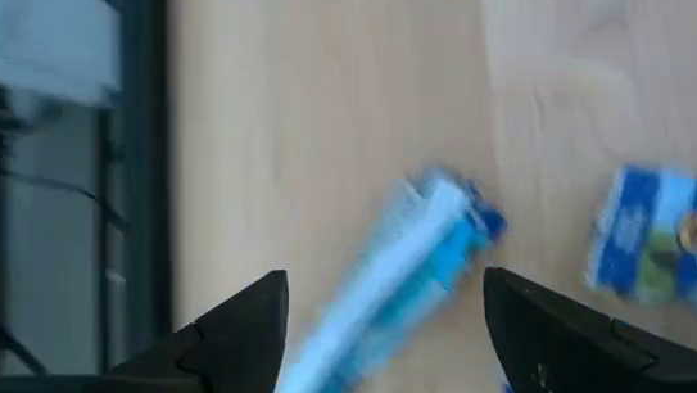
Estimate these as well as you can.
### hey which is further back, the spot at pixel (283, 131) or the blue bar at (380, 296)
spot at pixel (283, 131)

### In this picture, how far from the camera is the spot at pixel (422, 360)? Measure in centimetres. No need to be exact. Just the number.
16

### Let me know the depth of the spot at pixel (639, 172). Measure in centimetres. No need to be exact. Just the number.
14

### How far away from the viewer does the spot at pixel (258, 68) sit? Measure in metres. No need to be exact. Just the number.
0.21

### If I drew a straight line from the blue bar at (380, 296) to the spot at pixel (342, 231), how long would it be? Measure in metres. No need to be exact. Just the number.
0.04

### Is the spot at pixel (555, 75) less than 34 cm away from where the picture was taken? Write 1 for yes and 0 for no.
1

